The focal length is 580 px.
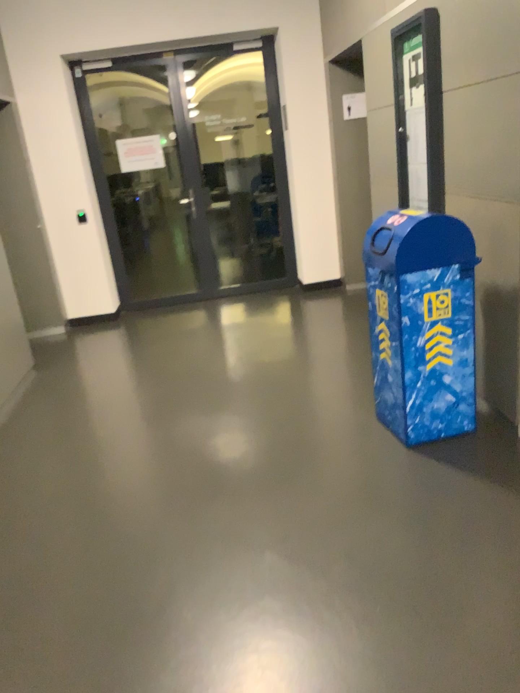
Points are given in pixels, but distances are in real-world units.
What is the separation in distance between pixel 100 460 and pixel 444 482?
172 centimetres

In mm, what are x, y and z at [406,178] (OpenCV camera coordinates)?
(902, -980, 3545)

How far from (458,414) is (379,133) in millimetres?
2044

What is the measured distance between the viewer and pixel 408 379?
8.81 feet

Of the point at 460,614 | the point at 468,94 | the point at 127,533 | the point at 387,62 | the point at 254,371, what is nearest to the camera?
the point at 460,614

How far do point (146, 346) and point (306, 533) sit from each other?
9.75 ft

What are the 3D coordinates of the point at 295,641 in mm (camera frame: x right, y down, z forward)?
(112, 933, 1786)

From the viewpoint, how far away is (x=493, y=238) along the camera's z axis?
105 inches

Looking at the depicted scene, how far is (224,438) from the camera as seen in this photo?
3.13 metres

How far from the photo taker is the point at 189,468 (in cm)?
286

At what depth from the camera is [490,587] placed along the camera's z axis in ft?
6.27

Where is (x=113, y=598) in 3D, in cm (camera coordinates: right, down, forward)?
(-51, 92, 206)

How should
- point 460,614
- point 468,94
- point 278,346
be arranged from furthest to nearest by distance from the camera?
point 278,346 > point 468,94 > point 460,614

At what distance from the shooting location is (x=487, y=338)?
8.84 feet

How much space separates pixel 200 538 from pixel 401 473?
0.95 meters

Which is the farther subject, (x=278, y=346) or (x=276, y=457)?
(x=278, y=346)

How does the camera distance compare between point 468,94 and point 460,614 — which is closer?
point 460,614

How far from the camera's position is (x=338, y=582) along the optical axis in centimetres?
201

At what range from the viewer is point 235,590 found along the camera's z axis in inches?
79.7

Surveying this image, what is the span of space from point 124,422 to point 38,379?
1355mm

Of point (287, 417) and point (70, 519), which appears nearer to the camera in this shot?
point (70, 519)

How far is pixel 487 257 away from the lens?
268cm

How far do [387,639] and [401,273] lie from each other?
1.44 metres
